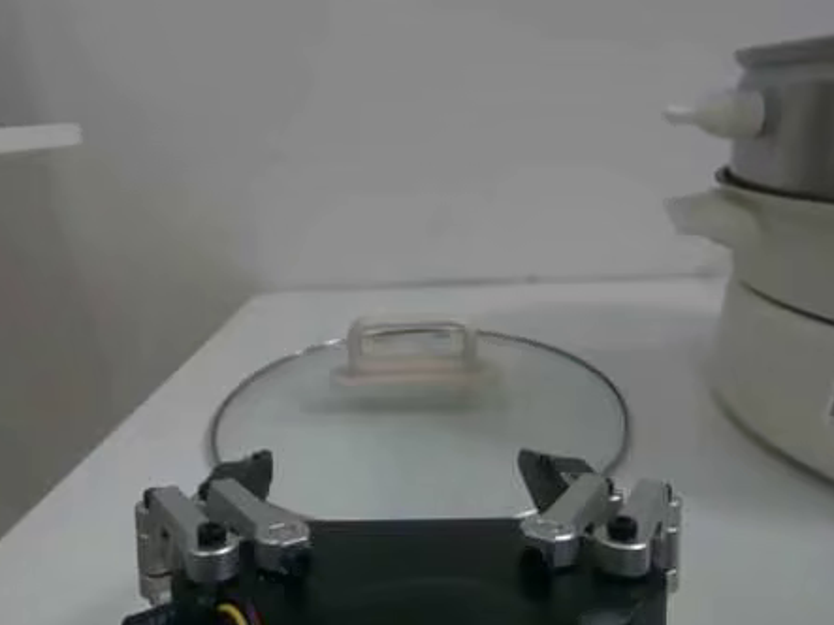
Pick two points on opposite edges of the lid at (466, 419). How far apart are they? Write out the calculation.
Real size ≈ 28.3 cm
Edge pixels: (213, 419), (627, 419)
Size in pixels = 627 − 213 = 414 px
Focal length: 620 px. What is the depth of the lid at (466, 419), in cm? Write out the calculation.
Depth = focal length × real size ÷ size in pixels = 620 × 28.3 ÷ 414 = 42.4 cm
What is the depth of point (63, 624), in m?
0.279
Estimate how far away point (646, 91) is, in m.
0.628
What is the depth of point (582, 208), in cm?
67.6
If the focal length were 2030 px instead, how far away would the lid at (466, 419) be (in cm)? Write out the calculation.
Depth = focal length × real size ÷ size in pixels = 2030 × 28.3 ÷ 414 = 138.8 cm
